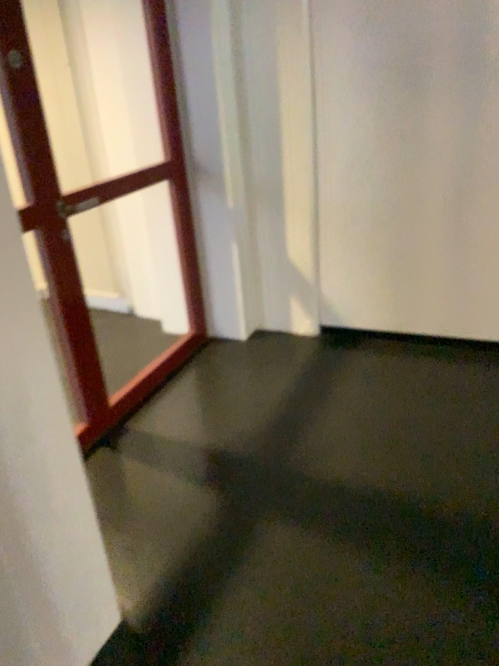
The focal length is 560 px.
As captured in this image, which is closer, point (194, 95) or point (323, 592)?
point (323, 592)

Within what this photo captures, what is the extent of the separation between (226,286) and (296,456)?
1.29m

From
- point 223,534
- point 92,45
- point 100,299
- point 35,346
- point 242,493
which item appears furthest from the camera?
point 100,299

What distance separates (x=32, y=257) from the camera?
7.08 feet

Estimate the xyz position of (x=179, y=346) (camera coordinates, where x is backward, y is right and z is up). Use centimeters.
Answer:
(-329, -41, -8)

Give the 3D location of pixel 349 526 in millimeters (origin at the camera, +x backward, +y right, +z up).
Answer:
(-2021, 356, -691)

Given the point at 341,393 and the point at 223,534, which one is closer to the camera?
the point at 223,534

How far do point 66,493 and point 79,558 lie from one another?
0.21 m

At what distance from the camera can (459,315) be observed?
301cm

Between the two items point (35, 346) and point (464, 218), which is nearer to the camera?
point (35, 346)

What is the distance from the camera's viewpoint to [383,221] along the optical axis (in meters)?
2.97

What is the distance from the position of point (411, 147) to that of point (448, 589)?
198cm

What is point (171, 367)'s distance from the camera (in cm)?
316

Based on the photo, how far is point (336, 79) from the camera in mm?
2756

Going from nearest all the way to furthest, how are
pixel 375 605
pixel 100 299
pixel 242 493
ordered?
1. pixel 375 605
2. pixel 242 493
3. pixel 100 299

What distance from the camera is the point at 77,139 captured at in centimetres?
348

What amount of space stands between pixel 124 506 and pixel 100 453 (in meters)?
0.39

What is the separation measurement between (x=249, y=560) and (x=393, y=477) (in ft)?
2.24

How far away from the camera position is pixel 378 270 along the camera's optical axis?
3.10 metres

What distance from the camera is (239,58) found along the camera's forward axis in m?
2.88

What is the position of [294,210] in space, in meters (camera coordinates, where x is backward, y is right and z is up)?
(-3.12, 0.25, 0.68)

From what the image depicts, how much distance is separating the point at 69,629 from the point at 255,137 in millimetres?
2446

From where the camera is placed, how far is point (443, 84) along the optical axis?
258 cm
